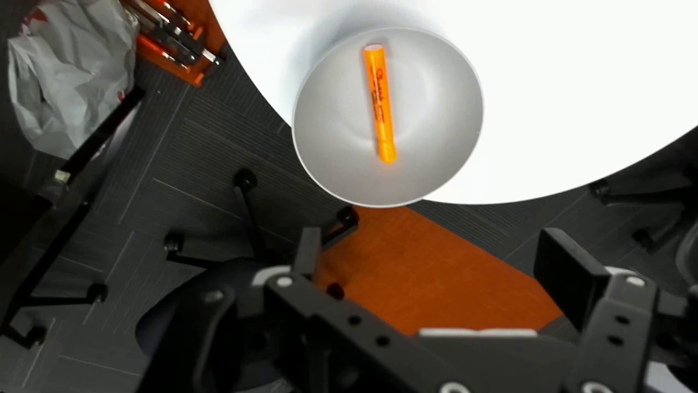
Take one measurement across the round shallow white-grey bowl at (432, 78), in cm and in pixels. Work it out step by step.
Real span ≈ 17.2 cm
Edges: (325, 189), (451, 44)
Span in pixels = sqrt((451 - 325)^2 + (189 - 44)^2) = 192 px
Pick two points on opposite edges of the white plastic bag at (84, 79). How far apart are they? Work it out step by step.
Real span ≈ 25.9 cm
Edges: (8, 79), (132, 79)
Span in pixels = 132 - 8 = 124 px
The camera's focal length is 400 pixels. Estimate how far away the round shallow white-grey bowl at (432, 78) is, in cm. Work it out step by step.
Distance from the camera = focal length * real span / span in pixels = 400 * 17.2 / 192 = 35.8 cm
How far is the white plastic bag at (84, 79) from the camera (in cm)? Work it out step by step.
Distance from the camera = focal length * real span / span in pixels = 400 * 25.9 / 124 = 83.5 cm
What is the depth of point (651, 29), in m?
0.40
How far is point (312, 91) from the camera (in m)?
0.35
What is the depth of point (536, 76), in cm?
41.5
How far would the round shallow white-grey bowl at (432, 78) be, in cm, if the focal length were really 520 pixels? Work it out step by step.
Distance from the camera = focal length * real span / span in pixels = 520 * 17.2 / 192 = 46.6 cm
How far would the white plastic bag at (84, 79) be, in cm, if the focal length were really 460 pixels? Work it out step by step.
Distance from the camera = focal length * real span / span in pixels = 460 * 25.9 / 124 = 96.1 cm
